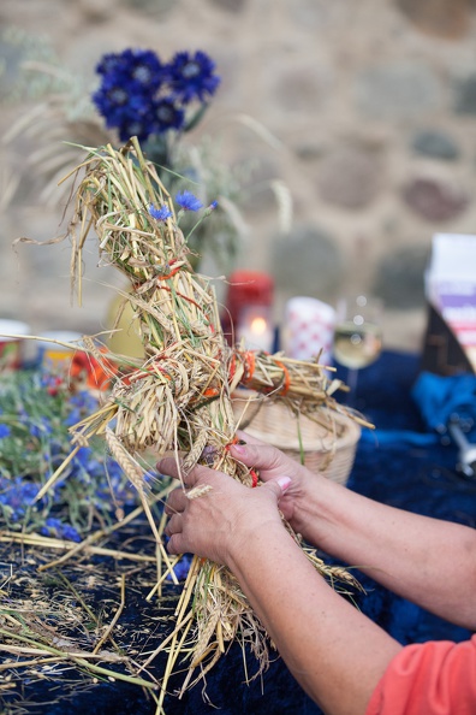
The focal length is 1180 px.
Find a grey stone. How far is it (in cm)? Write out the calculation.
Location: (397, 90)
Opposite edges: (355, 93), (440, 88)
Span in pixels = sqrt((440 - 355)**2 + (93 - 88)**2) = 85 px
Physical span ~ 23.0 cm
Depth = focal length * physical span / span in pixels = 1180 * 23.0 / 85 = 319.3 cm
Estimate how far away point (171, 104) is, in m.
2.118
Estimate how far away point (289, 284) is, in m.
3.306
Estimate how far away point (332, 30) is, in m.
3.160
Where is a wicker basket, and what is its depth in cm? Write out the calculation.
Location: (313, 435)
Opposite edges: (232, 402), (353, 458)
Span in pixels = sqrt((353 - 232)**2 + (458 - 402)**2) = 133 px
Physical span ~ 21.3 cm
Depth = focal length * physical span / span in pixels = 1180 * 21.3 / 133 = 189.0 cm
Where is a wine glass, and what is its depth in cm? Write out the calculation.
Location: (357, 335)
Opposite edges: (351, 394), (361, 295)
Span in pixels = sqrt((361 - 351)**2 + (394 - 295)**2) = 100 px
Physical span ~ 19.7 cm
Depth = focal length * physical span / span in pixels = 1180 * 19.7 / 100 = 232.5 cm
